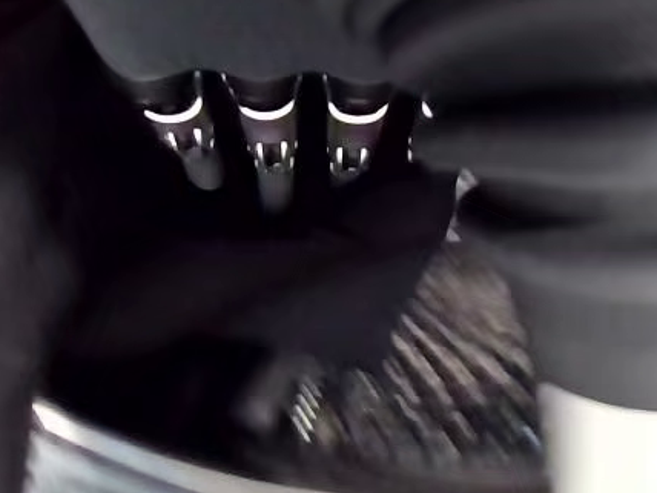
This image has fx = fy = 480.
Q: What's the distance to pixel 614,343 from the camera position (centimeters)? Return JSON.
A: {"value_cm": 6.4}
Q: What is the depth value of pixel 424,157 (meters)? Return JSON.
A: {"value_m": 0.076}
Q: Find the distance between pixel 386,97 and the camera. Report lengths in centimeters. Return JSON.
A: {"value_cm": 11.5}
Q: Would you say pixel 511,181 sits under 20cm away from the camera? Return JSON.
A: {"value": true}
